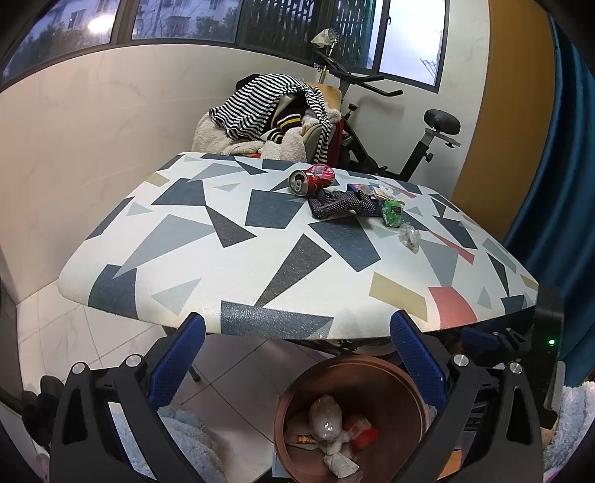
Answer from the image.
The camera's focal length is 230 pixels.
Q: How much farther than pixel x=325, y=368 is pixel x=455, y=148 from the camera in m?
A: 0.692 meters
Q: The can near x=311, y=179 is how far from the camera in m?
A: 0.437 meters
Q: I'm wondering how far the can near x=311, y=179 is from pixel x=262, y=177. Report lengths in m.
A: 0.153 meters
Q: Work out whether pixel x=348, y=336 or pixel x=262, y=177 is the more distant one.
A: pixel x=262, y=177
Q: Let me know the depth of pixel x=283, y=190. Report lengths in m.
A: 0.485 meters
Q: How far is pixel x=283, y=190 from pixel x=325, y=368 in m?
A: 0.364 meters
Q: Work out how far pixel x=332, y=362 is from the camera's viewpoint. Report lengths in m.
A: 0.346 meters
